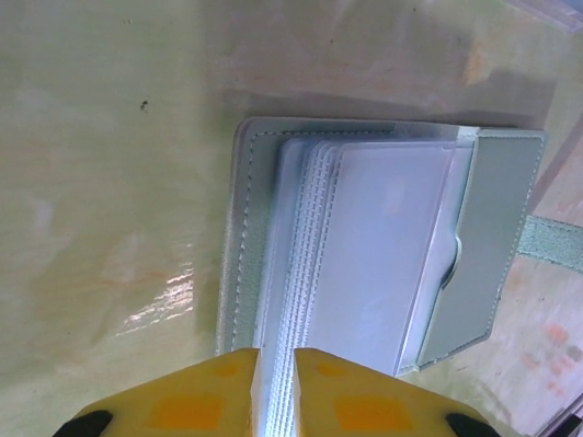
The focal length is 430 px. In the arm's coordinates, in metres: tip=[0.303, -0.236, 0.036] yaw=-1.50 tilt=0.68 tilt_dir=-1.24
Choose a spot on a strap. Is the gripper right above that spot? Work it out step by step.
Strap: at (568, 250)
Going straight down, the gripper lands at: (228, 301)
Offset right in the image: about 0.171 m
Offset up in the image: about -0.025 m (measured parallel to the ground, though from here the point appears above the landing spot)
Image right, in the arm's axes = (cos(yaw), sin(yaw)) = (cos(-1.50), sin(-1.50)) = (0.071, -0.997)
Image up, in the arm's axes = (-sin(yaw), cos(yaw)) = (0.997, 0.071)
Move = offset right * image right + offset up * image up = 0.171 * (0.071, -0.997) + (-0.025) * (0.997, 0.071) = (-0.013, -0.172) m
New position = tip + move = (0.303, -0.236) + (-0.013, -0.172) = (0.290, -0.408) m
Distance to move = sqrt((-0.013)^2 + (-0.172)^2) = 0.172 m
Lined up (within 0.02 m)? 0.172 >= 0.02, so no
